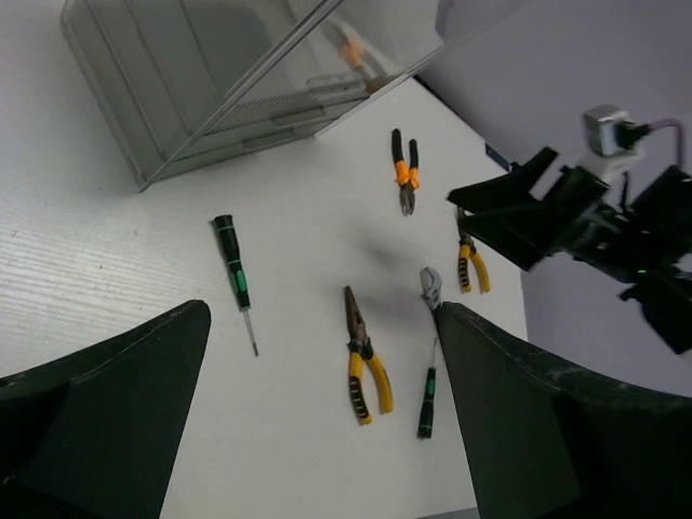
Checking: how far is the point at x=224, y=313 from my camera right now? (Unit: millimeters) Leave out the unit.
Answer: 420
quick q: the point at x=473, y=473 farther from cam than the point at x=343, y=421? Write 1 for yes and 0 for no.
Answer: 0
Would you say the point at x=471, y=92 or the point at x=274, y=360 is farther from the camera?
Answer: point at x=471, y=92
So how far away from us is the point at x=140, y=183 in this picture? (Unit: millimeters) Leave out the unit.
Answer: 384
